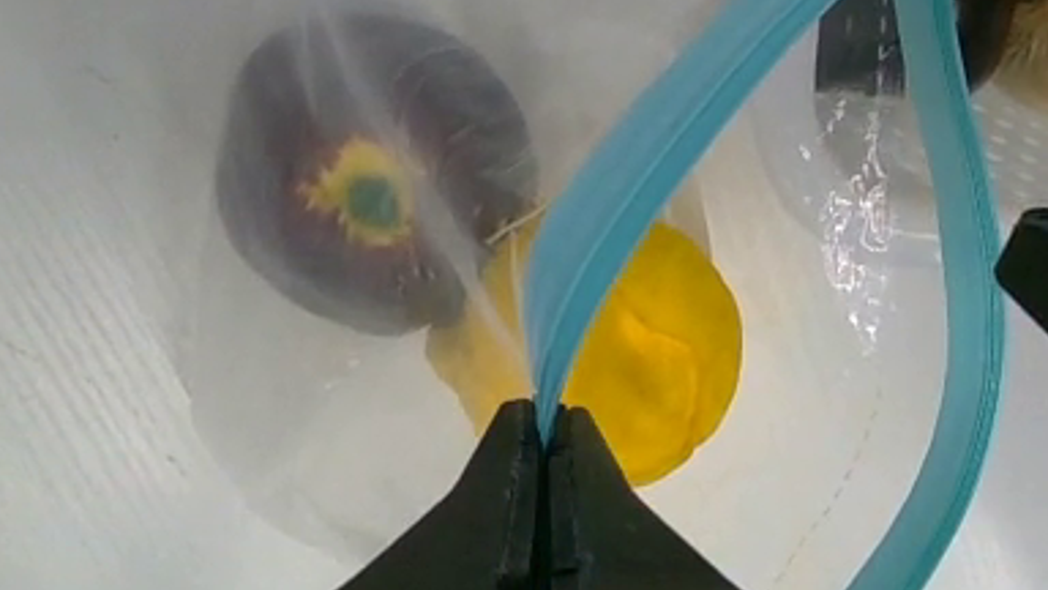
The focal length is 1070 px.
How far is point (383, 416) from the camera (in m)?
0.316
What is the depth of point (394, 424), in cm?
31.7
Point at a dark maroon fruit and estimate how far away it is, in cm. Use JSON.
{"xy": [377, 146], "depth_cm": 29.3}
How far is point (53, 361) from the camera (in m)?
0.291
